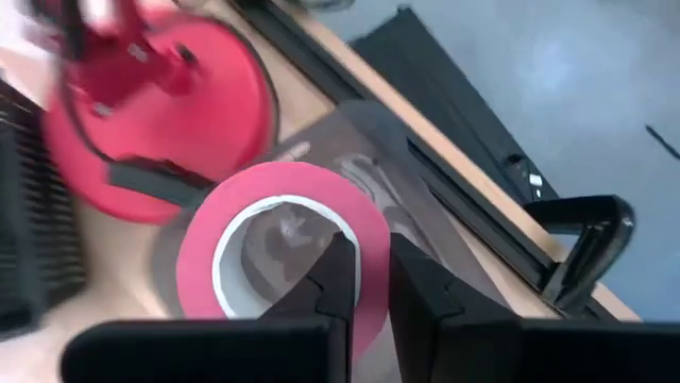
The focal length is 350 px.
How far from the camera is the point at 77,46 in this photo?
140 millimetres

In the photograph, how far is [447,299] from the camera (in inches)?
2.57

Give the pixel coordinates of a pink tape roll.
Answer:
(282, 239)

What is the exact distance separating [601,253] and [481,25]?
1148 millimetres

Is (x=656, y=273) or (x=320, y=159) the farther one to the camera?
(x=656, y=273)

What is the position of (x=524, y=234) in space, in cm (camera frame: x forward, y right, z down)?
(21.8, 11.8, 2.8)

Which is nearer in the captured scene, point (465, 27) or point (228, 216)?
point (228, 216)

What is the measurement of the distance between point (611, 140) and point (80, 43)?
1.386 m

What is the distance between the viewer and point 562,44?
113.0 centimetres

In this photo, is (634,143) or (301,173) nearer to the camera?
(301,173)

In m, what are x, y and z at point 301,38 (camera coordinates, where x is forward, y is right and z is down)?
(0.231, -0.025, -0.101)

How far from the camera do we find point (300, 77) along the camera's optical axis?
245mm

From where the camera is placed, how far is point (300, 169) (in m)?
0.102

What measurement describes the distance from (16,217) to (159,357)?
0.223 meters

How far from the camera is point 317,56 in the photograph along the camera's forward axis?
9.14 inches

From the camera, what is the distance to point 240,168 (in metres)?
0.220

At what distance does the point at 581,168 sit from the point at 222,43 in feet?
4.022

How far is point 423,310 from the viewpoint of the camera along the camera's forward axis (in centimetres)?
6.9
